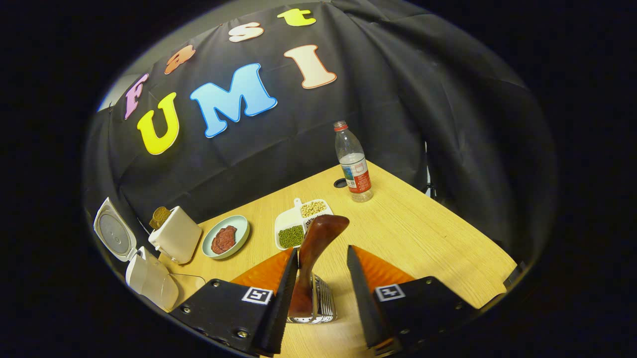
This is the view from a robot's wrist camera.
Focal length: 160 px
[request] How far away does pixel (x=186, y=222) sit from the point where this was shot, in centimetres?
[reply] 41.8 centimetres
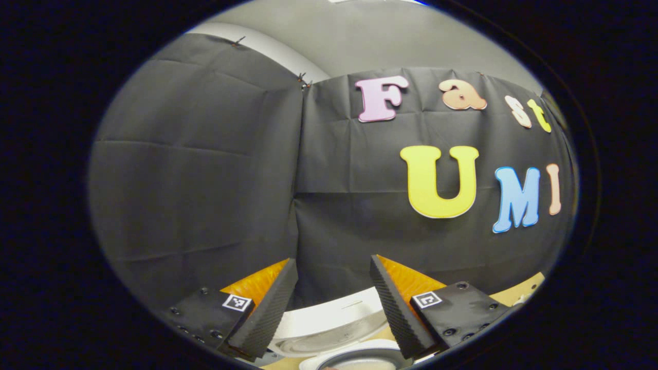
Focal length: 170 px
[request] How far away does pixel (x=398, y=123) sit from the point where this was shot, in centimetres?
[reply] 66.3 centimetres
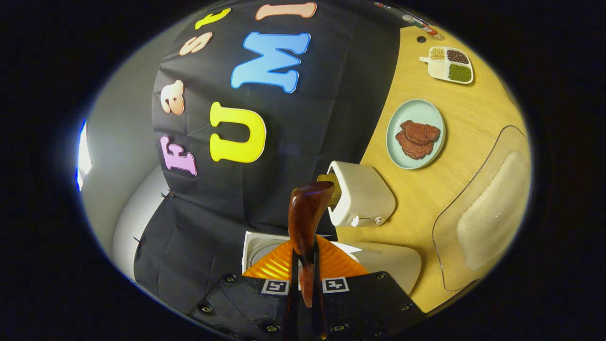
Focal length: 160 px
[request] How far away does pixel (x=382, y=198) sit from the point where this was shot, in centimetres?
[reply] 34.2 centimetres
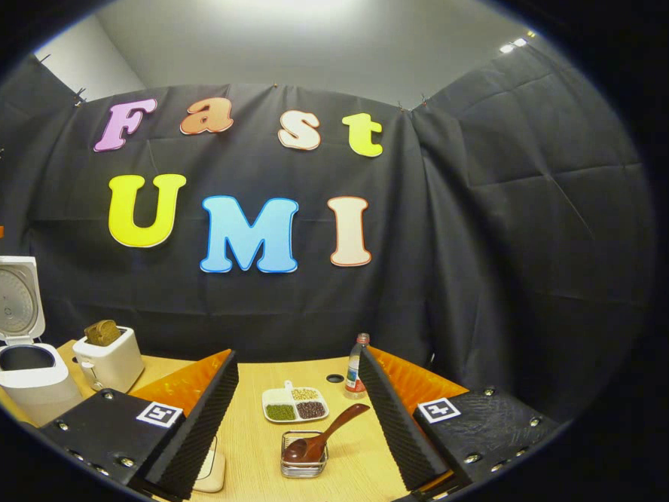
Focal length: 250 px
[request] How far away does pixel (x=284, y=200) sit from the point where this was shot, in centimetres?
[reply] 84.3 centimetres
